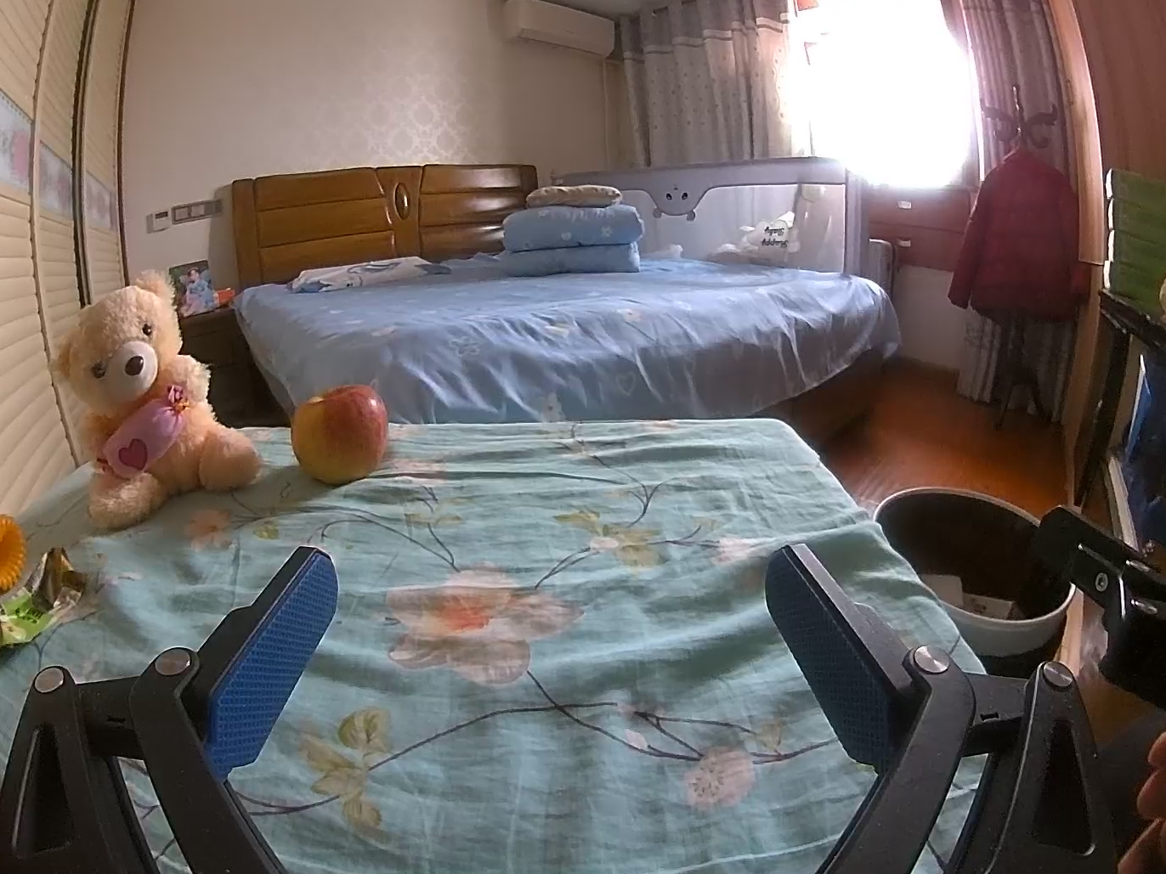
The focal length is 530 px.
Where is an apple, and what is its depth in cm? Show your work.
Pixel: (340, 432)
Endpoints: (326, 390), (356, 480)
Apparent size = √((356 - 326)² + (480 - 390)²) = 95 px
Physical size ≈ 8.1 cm
Distance = focal length · physical size / apparent size = 530 · 8.1 / 95 = 45.2 cm
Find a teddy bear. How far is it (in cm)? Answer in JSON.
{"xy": [138, 397], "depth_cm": 34.6}
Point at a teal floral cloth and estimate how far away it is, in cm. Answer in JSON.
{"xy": [544, 583], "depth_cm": 30.0}
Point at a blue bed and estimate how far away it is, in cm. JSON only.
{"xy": [559, 337], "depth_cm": 75.4}
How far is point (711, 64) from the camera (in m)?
2.473
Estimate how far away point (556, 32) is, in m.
2.637
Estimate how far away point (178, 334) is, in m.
0.395
